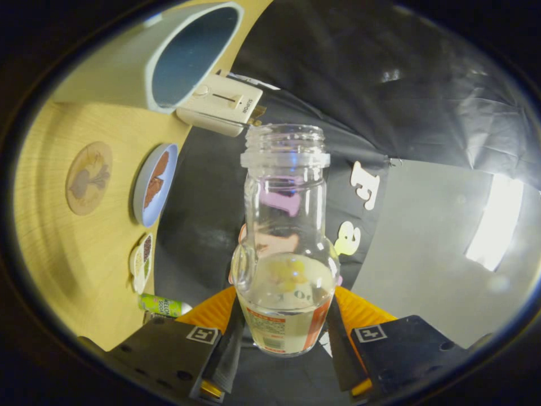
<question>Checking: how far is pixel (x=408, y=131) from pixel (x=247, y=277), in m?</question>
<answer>My estimate is 1.189 meters.</answer>
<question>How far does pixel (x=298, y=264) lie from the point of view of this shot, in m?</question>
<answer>Roughly 0.083 meters.</answer>
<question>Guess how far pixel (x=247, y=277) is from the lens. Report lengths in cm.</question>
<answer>Maybe 8.9 centimeters.</answer>
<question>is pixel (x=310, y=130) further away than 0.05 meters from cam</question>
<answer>Yes</answer>
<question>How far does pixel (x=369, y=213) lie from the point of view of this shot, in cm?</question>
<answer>Its depth is about 128.7 centimeters.</answer>
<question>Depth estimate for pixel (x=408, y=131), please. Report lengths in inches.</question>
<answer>About 30.7 inches from the camera.</answer>
